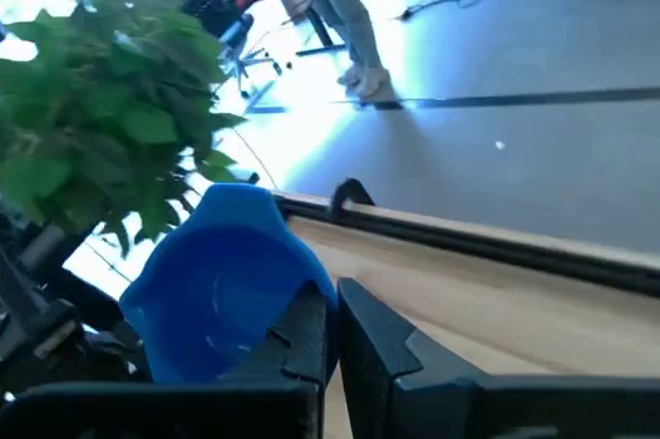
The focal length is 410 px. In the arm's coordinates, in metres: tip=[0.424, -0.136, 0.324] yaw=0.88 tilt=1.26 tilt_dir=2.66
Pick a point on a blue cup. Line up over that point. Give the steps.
Blue cup: at (230, 265)
Where the gripper would land: (332, 295)
Offset right in the image ≈ -0.025 m
Offset up in the image ≈ 0.011 m
Image right, in the arm's axes = (cos(yaw), sin(yaw)) = (cos(0.88), sin(0.88)) = (0.637, 0.771)
Image up, in the arm's axes = (-sin(yaw), cos(yaw)) = (-0.771, 0.637)
Move = offset right · image right + offset up · image up = -0.025 · (0.637, 0.771) + 0.011 · (-0.771, 0.637) = (-0.024, -0.012) m
Goal = tip + move = (0.424, -0.136) + (-0.024, -0.012) = (0.400, -0.148) m
Length of the move = √((-0.024)² + (-0.012)²) = 0.027 m
Already lined up (within 0.02 m)? 0.027 ≥ 0.02, so no
